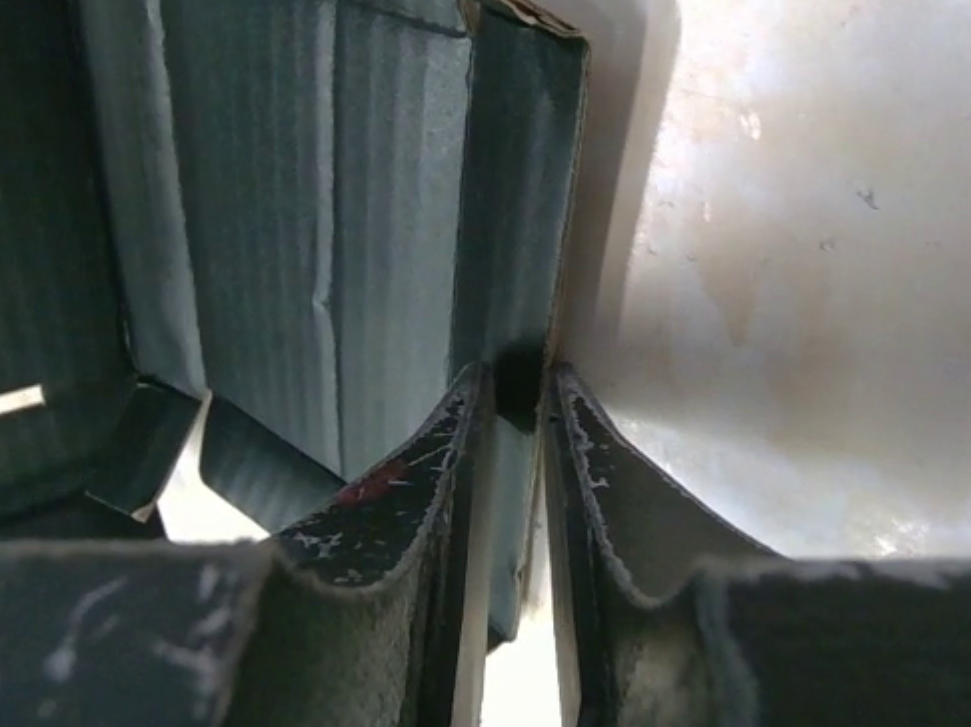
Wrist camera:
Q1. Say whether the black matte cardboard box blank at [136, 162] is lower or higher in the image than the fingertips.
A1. Higher

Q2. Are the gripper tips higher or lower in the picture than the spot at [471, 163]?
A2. Lower

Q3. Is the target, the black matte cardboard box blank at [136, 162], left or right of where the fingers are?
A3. Left

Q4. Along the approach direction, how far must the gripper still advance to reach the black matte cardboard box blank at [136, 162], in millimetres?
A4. 58 mm

